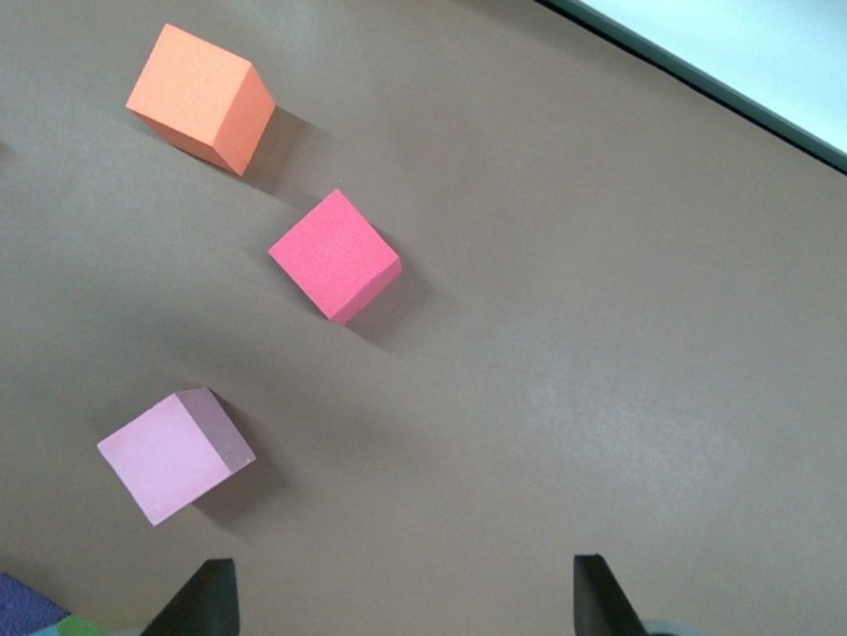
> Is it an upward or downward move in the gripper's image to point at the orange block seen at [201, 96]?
up
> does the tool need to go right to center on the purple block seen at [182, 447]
no
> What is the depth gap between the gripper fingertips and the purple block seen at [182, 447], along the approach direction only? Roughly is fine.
approx. 19 centimetres
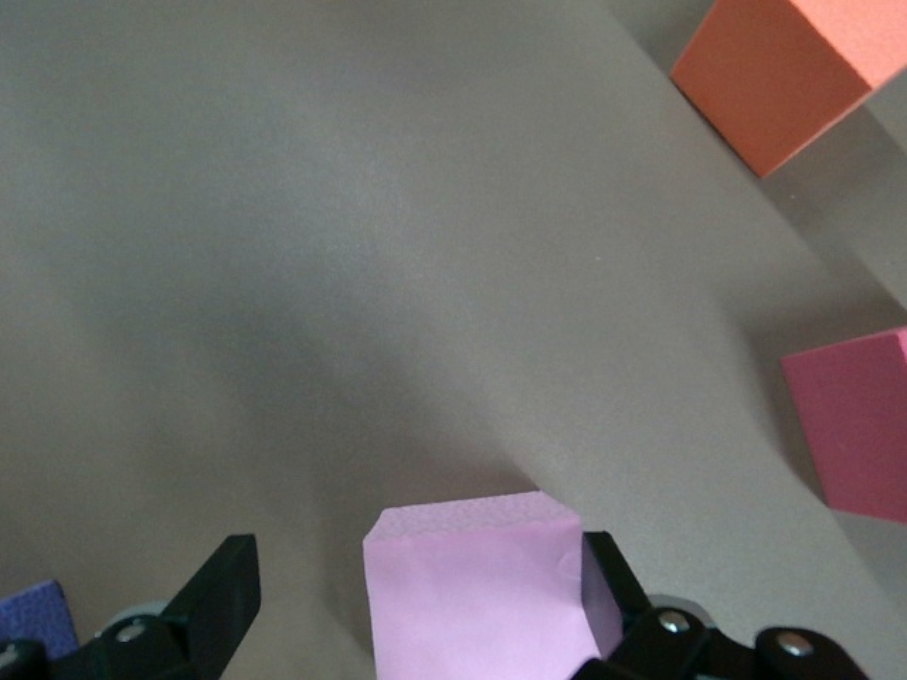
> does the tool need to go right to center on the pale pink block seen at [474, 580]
yes
